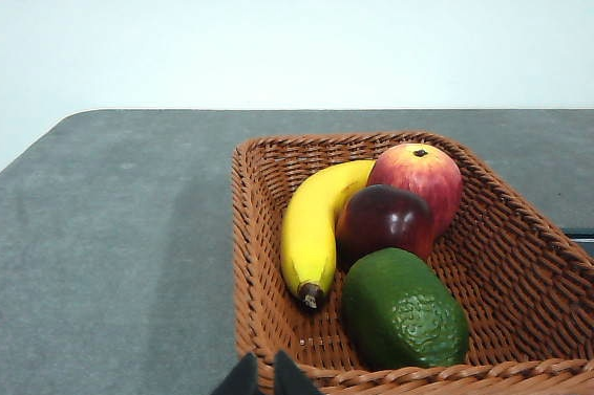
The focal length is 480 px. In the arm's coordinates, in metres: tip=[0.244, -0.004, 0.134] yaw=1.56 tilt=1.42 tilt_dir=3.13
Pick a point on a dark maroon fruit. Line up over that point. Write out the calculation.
Dark maroon fruit: at (384, 219)
Going straight down, the gripper lands: below the picture
Offset right in the picture ~ 0.072 m
Offset up in the picture ~ 0.176 m
Picture right, in the arm's axes = (cos(yaw), sin(yaw)) = (cos(1.56), sin(1.56)) = (0.011, 1.000)
Picture up, in the arm's axes = (-sin(yaw), cos(yaw)) = (-1.000, 0.011)
Move = offset right * picture right + offset up * picture up = 0.072 * (0.011, 1.000) + 0.176 * (-1.000, 0.011) = (-0.175, 0.074) m
New position = tip + move = (0.244, -0.004) + (-0.175, 0.074) = (0.069, 0.070) m
Length of the move = sqrt((-0.175)**2 + 0.074**2) = 0.190 m
Lined up already (within 0.02 m)? 0.190 >= 0.02, so no
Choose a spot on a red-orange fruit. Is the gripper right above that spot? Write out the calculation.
Red-orange fruit: at (418, 173)
Going straight down, the gripper lands: below the picture
Offset right in the picture ~ 0.106 m
Offset up in the picture ~ 0.225 m
Picture right, in the arm's axes = (cos(yaw), sin(yaw)) = (cos(1.56), sin(1.56)) = (0.011, 1.000)
Picture up, in the arm's axes = (-sin(yaw), cos(yaw)) = (-1.000, 0.011)
Move = offset right * picture right + offset up * picture up = 0.106 * (0.011, 1.000) + 0.225 * (-1.000, 0.011) = (-0.224, 0.108) m
New position = tip + move = (0.244, -0.004) + (-0.224, 0.108) = (0.020, 0.104) m
Length of the move = sqrt((-0.224)**2 + 0.108**2) = 0.249 m
Lined up (within 0.02 m)? 0.249 >= 0.02, so no
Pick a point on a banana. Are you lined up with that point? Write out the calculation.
Banana: at (313, 224)
Going straight down, the gripper lands: below the picture
Offset right in the picture ~ 0.030 m
Offset up in the picture ~ 0.191 m
Picture right, in the arm's axes = (cos(yaw), sin(yaw)) = (cos(1.56), sin(1.56)) = (0.011, 1.000)
Picture up, in the arm's axes = (-sin(yaw), cos(yaw)) = (-1.000, 0.011)
Move = offset right * picture right + offset up * picture up = 0.030 * (0.011, 1.000) + 0.191 * (-1.000, 0.011) = (-0.191, 0.032) m
New position = tip + move = (0.244, -0.004) + (-0.191, 0.032) = (0.053, 0.028) m
Length of the move = sqrt((-0.191)**2 + 0.032**2) = 0.194 m
Lined up (within 0.02 m)? 0.194 >= 0.02, so no
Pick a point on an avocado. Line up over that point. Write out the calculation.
Avocado: at (405, 308)
Going straight down, the gripper lands: below the picture
Offset right in the picture ~ 0.066 m
Offset up in the picture ~ 0.097 m
Picture right, in the arm's axes = (cos(yaw), sin(yaw)) = (cos(1.56), sin(1.56)) = (0.011, 1.000)
Picture up, in the arm's axes = (-sin(yaw), cos(yaw)) = (-1.000, 0.011)
Move = offset right * picture right + offset up * picture up = 0.066 * (0.011, 1.000) + 0.097 * (-1.000, 0.011) = (-0.096, 0.067) m
New position = tip + move = (0.244, -0.004) + (-0.096, 0.067) = (0.148, 0.063) m
Length of the move = sqrt((-0.096)**2 + 0.067**2) = 0.117 m
Lined up already (within 0.02 m)? 0.117 >= 0.02, so no
